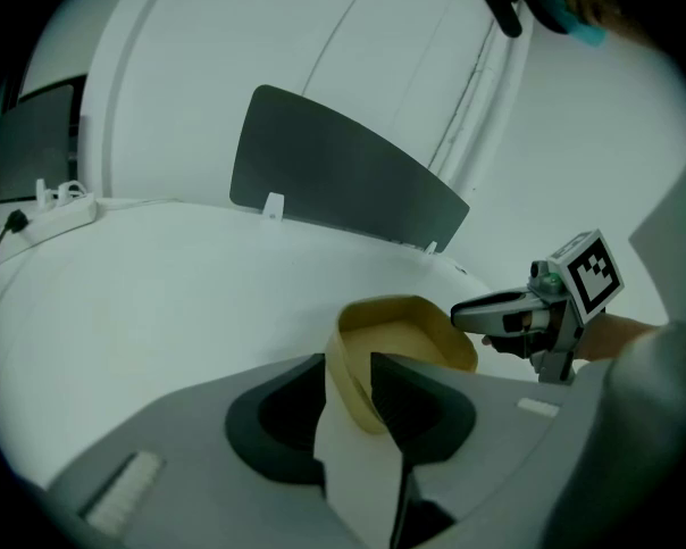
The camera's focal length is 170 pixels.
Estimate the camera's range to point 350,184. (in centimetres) around 37.0 cm
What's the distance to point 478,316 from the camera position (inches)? around 6.1 in
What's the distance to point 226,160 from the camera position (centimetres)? around 31.2 cm
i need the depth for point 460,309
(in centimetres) around 18.8 cm
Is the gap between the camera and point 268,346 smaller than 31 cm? yep
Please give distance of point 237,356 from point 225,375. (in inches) around 0.8 in
